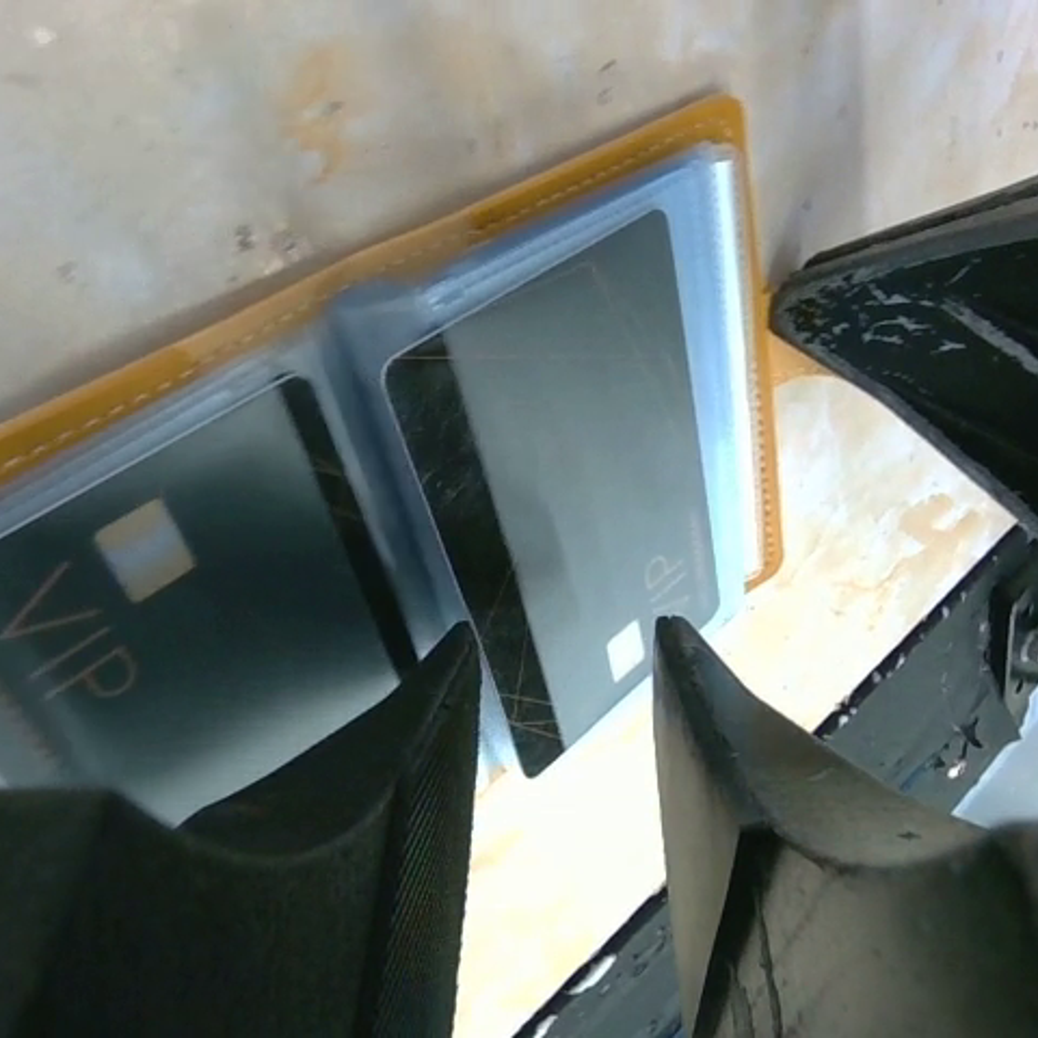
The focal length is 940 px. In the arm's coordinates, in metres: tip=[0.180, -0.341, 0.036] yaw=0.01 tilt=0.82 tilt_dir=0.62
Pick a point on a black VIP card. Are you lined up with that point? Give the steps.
Black VIP card: pixel (165, 636)
Spot straight below the gripper: (534, 616)
Gap right in the image ~ -0.056 m
Gap up in the image ~ 0.018 m (measured in the arm's xy plane; from this camera angle, the point appears below the landing spot)
Image right, in the arm's axes = (cos(yaw), sin(yaw)) = (cos(0.01), sin(0.01)) = (1.000, 0.010)
Image up, in the arm's axes = (-sin(yaw), cos(yaw)) = (-0.010, 1.000)
Move = gap right * image right + gap up * image up = -0.056 * (1.000, 0.010) + 0.018 * (-0.010, 1.000) = (-0.056, 0.017) m
New position = tip + move = (0.180, -0.341) + (-0.056, 0.017) = (0.124, -0.324) m
Distance to move = sqrt((-0.056)**2 + 0.017**2) = 0.059 m
Lined up (within 0.02 m)? 0.059 >= 0.02, so no
